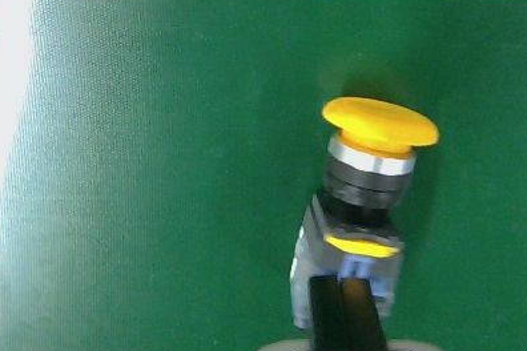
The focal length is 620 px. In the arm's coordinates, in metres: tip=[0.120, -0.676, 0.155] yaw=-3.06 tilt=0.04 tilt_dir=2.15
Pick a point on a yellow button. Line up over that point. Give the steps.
Yellow button: at (379, 128)
Going straight down, the gripper lands at: (327, 250)
Offset right in the image ≈ 0.019 m
Offset up in the image ≈ 0.039 m
Image right, in the arm's axes = (cos(yaw), sin(yaw)) = (cos(-3.06), sin(-3.06)) = (-0.997, -0.082)
Image up, in the arm's axes = (-sin(yaw), cos(yaw)) = (0.082, -0.997)
Move = offset right * image right + offset up * image up = 0.019 * (-0.997, -0.082) + 0.039 * (0.082, -0.997) = (-0.016, -0.040) m
New position = tip + move = (0.120, -0.676) + (-0.016, -0.040) = (0.104, -0.716) m
Length of the move = sqrt((-0.016)^2 + (-0.040)^2) = 0.043 m
Lined up already (within 0.02 m)? 0.043 >= 0.02, so no
